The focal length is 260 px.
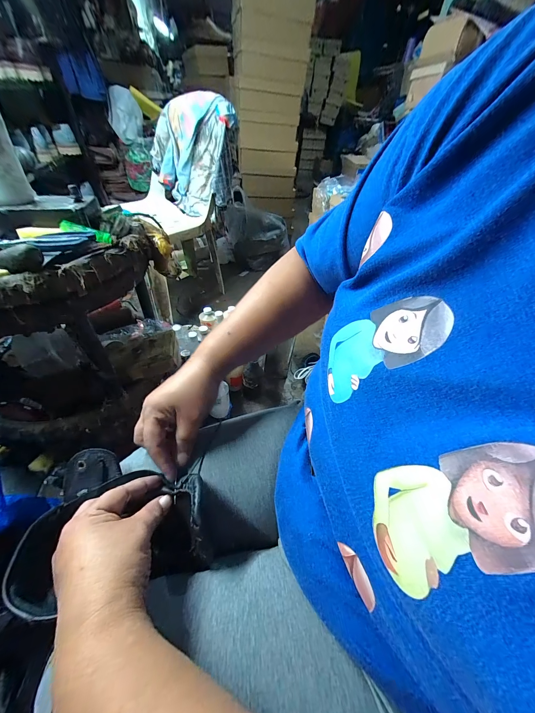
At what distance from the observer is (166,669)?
0.458 ft

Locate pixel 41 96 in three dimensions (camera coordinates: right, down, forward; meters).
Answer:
(-0.906, -1.044, 1.044)

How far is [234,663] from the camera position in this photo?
186 millimetres

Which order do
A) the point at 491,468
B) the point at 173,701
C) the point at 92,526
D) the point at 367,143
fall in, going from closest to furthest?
1. the point at 491,468
2. the point at 173,701
3. the point at 92,526
4. the point at 367,143

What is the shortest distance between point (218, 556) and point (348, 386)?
0.826ft

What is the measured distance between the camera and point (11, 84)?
0.881 meters

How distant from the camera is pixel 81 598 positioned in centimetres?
16.1

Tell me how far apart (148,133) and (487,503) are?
1943 millimetres

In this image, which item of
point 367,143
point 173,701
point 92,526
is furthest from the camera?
point 367,143

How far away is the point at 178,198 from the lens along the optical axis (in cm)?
116.9

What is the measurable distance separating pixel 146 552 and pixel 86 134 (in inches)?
72.05

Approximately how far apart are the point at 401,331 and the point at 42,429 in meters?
0.598

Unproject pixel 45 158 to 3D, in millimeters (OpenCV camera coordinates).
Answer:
(-886, -791, 1039)

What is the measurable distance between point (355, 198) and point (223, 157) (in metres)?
0.982

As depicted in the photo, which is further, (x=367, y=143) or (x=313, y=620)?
(x=367, y=143)

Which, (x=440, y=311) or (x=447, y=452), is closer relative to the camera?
(x=447, y=452)

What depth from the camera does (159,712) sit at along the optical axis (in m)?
0.122

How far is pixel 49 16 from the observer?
1.004 meters

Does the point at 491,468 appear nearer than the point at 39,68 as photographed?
Yes

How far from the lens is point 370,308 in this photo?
0.567ft

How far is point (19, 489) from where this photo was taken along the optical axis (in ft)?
2.057

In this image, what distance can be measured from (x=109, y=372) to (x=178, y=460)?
0.922 feet

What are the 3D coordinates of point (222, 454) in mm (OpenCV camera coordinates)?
(-52, 113, 301)
